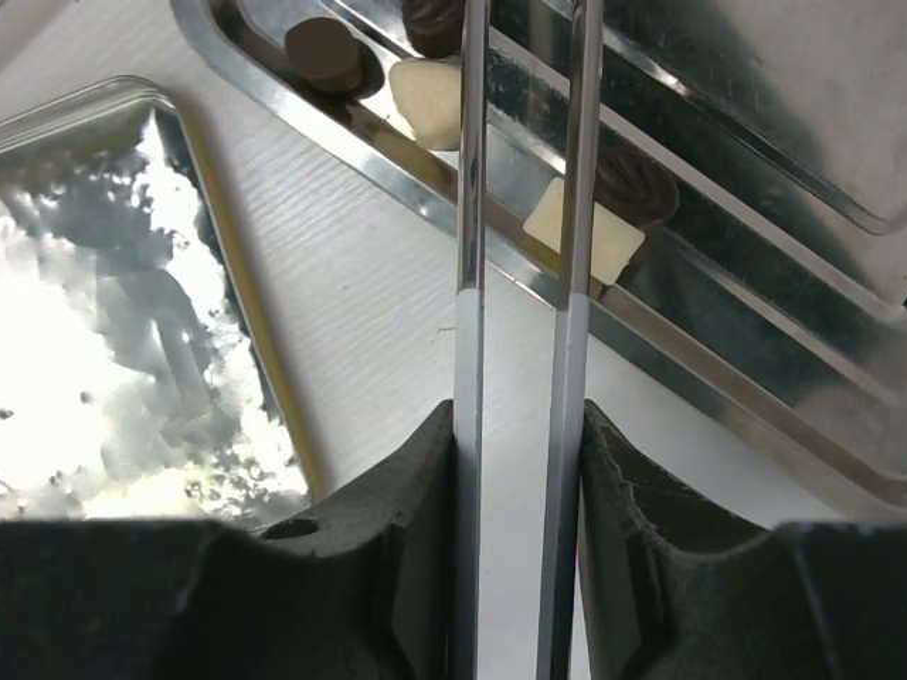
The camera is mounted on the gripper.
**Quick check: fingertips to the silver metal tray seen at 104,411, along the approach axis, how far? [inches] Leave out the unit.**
2.1

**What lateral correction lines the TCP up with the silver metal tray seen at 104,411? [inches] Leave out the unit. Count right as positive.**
-6.7

